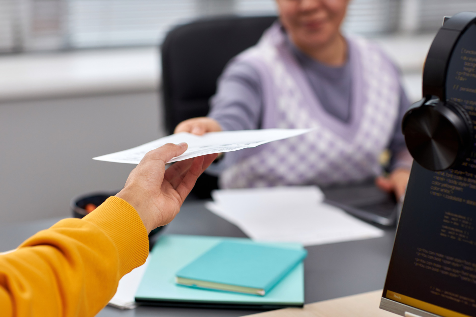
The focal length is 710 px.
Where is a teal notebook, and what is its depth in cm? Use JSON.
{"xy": [197, 297], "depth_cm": 93.9}
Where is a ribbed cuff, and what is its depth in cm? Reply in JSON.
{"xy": [123, 231], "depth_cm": 80.2}
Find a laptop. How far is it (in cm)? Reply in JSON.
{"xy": [365, 201], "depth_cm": 131.1}
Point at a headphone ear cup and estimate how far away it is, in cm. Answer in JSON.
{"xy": [437, 133], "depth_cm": 77.4}
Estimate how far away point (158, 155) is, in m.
0.86
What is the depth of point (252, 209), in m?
1.28
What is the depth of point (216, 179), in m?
1.64
